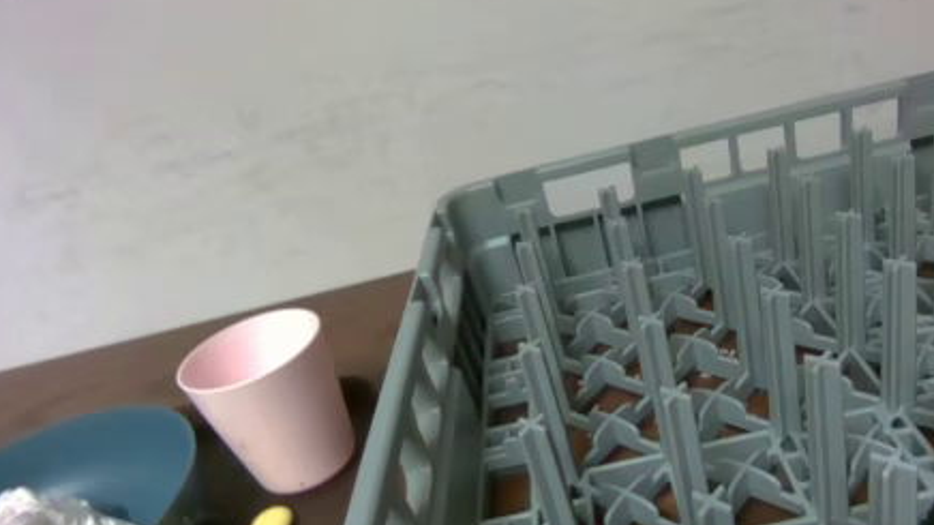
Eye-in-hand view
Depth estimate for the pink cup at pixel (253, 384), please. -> 0.339 m
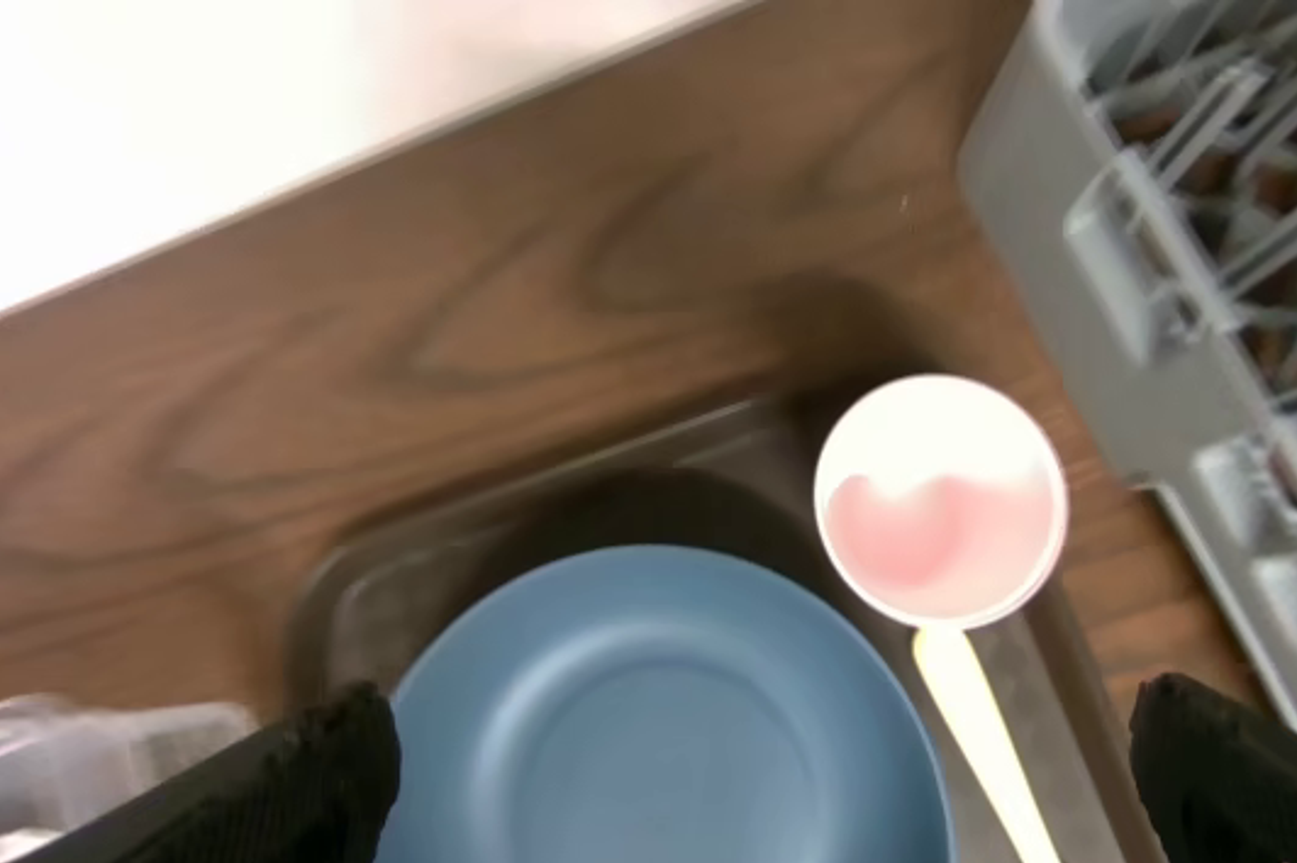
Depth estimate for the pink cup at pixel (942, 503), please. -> 0.283 m
